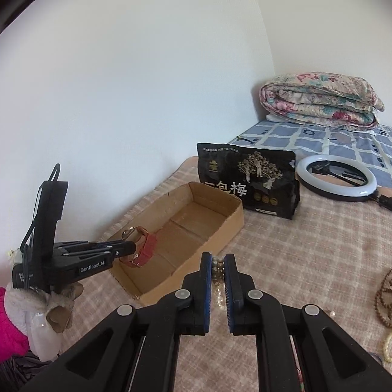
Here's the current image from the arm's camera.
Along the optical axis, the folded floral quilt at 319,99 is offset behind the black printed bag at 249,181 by 38 cm.
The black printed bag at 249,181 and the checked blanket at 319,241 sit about 19 cm from each other.
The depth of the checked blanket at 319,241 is 28 cm.
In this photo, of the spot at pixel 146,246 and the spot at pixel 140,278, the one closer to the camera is the spot at pixel 146,246.
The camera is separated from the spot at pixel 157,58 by 49 cm.
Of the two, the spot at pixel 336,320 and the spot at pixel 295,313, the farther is the spot at pixel 336,320.
